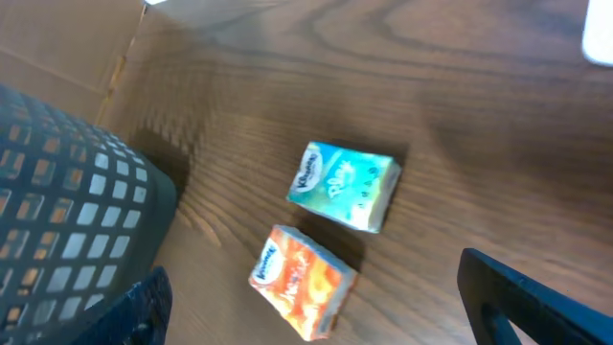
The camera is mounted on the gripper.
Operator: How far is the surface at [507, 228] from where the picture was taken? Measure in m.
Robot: 0.180 meters.
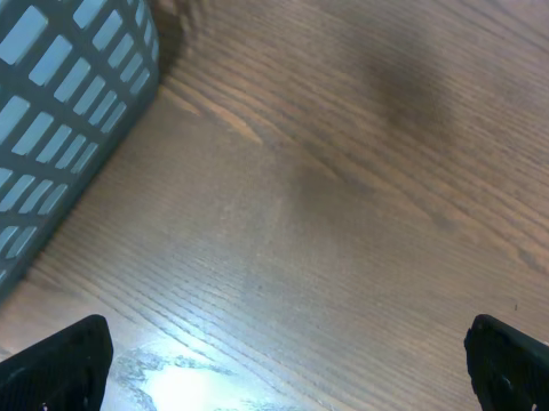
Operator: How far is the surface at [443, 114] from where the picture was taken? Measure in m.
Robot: 0.332 meters.
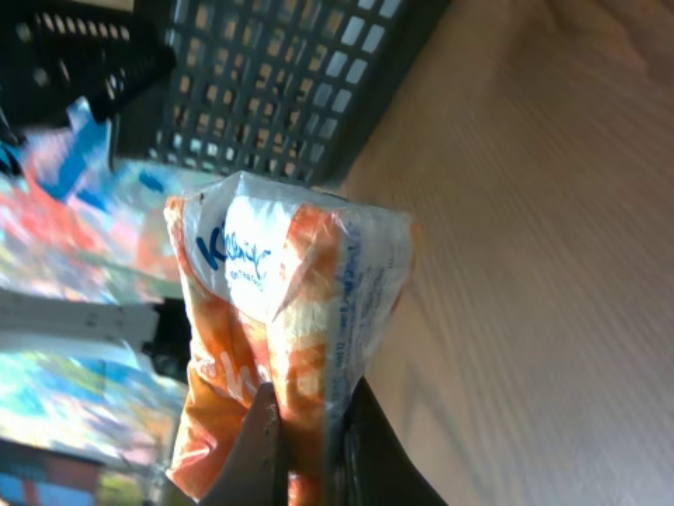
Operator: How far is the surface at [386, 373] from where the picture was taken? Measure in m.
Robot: 0.359 meters.
